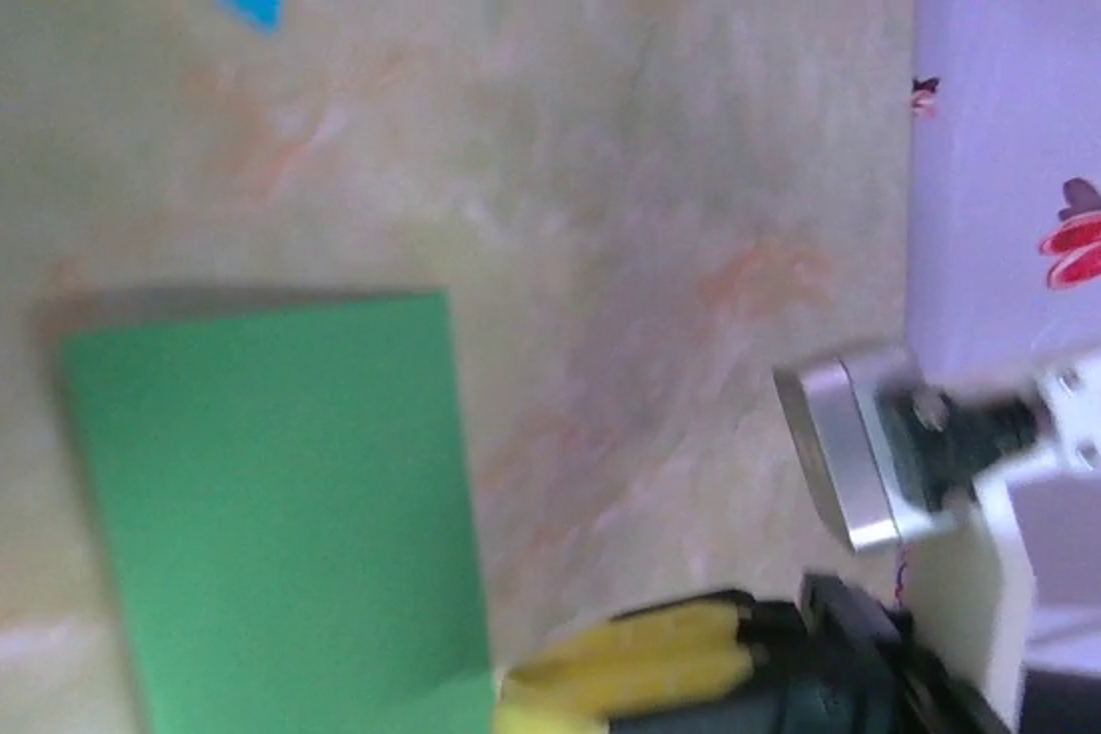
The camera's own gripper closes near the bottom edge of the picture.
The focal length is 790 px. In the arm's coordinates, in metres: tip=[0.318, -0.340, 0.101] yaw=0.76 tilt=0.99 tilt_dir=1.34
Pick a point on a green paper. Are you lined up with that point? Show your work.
Green paper: at (266, 541)
Going straight down, the gripper lands at: (161, 624)
Error right in the image ≈ 0.023 m
Error up in the image ≈ 0.015 m
Image right, in the arm's axes = (cos(yaw), sin(yaw)) = (cos(0.76), sin(0.76)) = (0.725, 0.689)
Image up, in the arm's axes = (-sin(yaw), cos(yaw)) = (-0.689, 0.725)
Move = error right × image right + error up × image up = 0.023 × (0.725, 0.689) + 0.015 × (-0.689, 0.725) = (0.006, 0.027) m
Goal = tip + move = (0.318, -0.340) + (0.006, 0.027) = (0.324, -0.313) m
Distance to move = √(0.006² + 0.027²) = 0.028 m
Lined up (within 0.02 m)? 0.028 ≥ 0.02, so no
